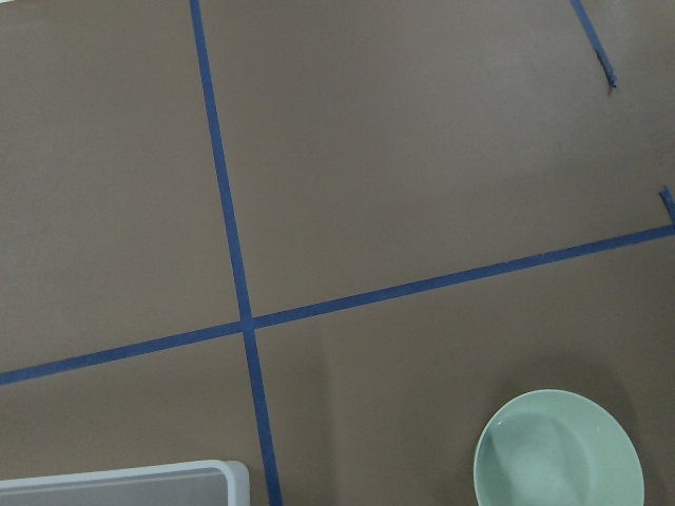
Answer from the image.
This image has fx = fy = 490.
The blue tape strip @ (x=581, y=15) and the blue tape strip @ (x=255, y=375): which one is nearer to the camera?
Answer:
blue tape strip @ (x=255, y=375)
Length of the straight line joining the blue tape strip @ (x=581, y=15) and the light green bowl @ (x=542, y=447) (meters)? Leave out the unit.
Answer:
0.435
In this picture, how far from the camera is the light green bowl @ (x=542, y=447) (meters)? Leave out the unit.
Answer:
0.385
